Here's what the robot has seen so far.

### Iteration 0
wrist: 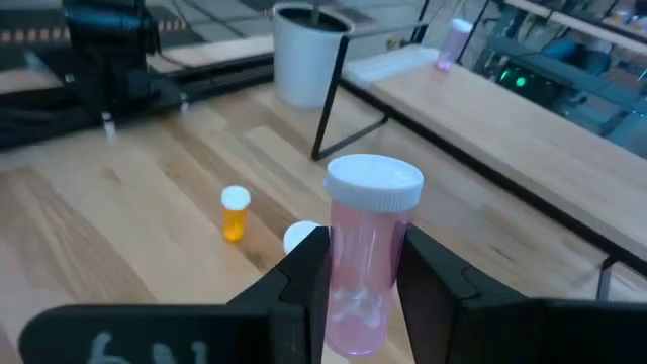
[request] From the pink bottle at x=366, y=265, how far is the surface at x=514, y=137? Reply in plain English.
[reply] Estimated: 342 mm.
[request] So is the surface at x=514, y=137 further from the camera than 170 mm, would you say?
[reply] yes
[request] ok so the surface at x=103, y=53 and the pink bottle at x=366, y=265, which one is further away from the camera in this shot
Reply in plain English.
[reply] The surface at x=103, y=53 is deeper.

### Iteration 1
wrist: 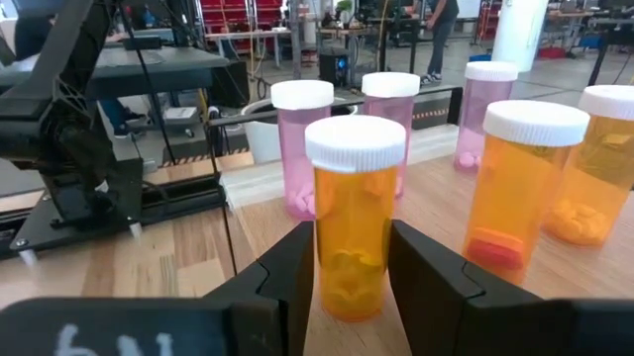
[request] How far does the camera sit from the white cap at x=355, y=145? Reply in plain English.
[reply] Looks like 81 mm.
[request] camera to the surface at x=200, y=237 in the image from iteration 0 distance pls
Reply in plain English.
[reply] 343 mm.
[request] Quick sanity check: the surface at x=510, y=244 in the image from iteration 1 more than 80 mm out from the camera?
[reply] yes
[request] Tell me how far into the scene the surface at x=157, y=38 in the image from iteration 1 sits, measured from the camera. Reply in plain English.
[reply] It's 1029 mm away.
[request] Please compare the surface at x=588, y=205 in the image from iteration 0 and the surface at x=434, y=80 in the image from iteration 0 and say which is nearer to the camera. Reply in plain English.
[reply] The surface at x=588, y=205 in the image from iteration 0 is nearer.
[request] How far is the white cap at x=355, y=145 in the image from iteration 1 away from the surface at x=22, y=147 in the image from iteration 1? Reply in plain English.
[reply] ~382 mm
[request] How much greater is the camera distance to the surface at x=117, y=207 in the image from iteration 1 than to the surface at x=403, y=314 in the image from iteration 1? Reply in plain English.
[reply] Something like 312 mm.
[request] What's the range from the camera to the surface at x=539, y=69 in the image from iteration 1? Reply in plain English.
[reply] 5080 mm from the camera.
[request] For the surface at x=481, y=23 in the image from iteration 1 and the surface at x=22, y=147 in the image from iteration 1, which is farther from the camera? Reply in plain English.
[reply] The surface at x=481, y=23 in the image from iteration 1.
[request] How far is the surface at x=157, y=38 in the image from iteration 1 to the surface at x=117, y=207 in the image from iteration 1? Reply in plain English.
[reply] Around 843 mm, point to point.
